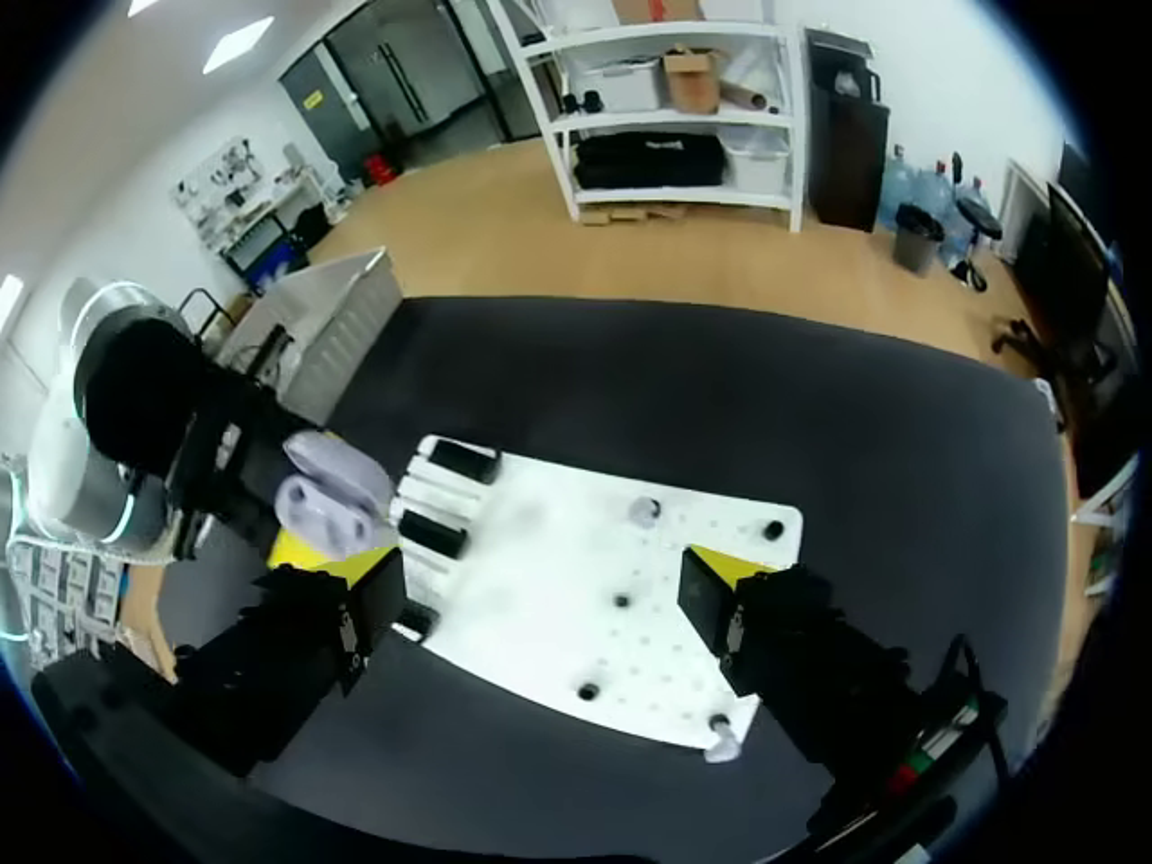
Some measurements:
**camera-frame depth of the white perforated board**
Approximately 22.1 cm

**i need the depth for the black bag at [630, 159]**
Approximately 153.1 cm

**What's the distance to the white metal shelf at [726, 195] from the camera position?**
Approximately 143.8 cm

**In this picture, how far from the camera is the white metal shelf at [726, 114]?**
Approximately 105.2 cm

